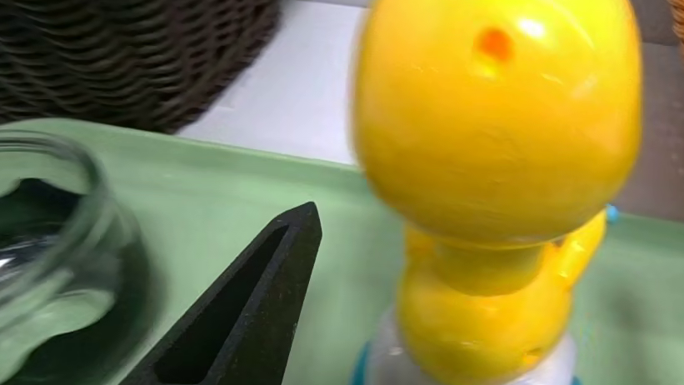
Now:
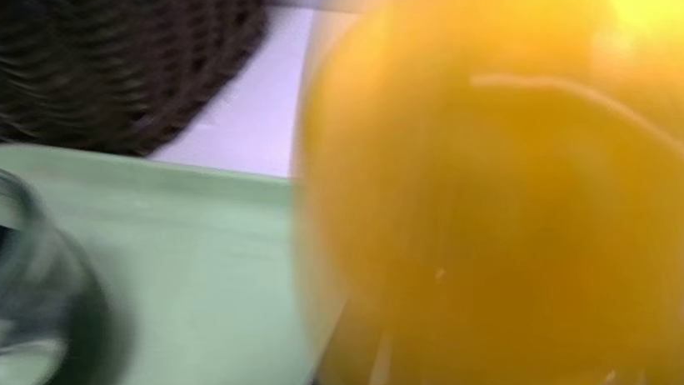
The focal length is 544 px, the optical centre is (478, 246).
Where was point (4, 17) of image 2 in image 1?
[64, 7]
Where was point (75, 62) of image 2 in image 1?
[118, 47]
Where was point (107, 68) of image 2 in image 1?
[144, 53]
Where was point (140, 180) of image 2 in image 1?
[170, 154]
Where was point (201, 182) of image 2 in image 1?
[222, 158]
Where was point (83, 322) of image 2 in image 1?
[130, 276]
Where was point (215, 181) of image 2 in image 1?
[234, 157]
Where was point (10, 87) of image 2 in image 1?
[59, 68]
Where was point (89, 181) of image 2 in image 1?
[121, 153]
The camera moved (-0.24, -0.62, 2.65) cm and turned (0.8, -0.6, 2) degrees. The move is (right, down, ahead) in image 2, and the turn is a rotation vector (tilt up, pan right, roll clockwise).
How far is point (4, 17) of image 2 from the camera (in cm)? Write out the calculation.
In image 1: (64, 7)
Lens distortion: small
Corrected for the turn = (64, 7) rotated by (-0.8, 0.6, -2) degrees = (67, 32)
Parallax in x = 67 - 4 = 63 px
Pixels from centre = 67 - 478 = -411 px
Depth = (focal length * move right - pixels from centre * move ahead) / parallax = (544 * (-0.24) - (-411) * 2.65) / 63 = (-130.56 - (-1089.15)) / 63 = 958.59 / 63 = 15.2 cm
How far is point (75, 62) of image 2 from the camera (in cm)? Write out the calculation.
In image 1: (118, 47)
Lens distortion: small
Corrected for the turn = (118, 47) rotated by (-0.8, 0.6, -2) degrees = (121, 69)
Parallax in x = 121 - 75 = 46 px
Pixels from centre = 121 - 478 = -357 px
Depth = (focal length * move right - pixels from centre * move ahead) / parallax = (544 * (-0.24) - (-357) * 2.65) / 46 = (-130.56 - (-946.05)) / 46 = 815.49 / 46 = 17.7 cm
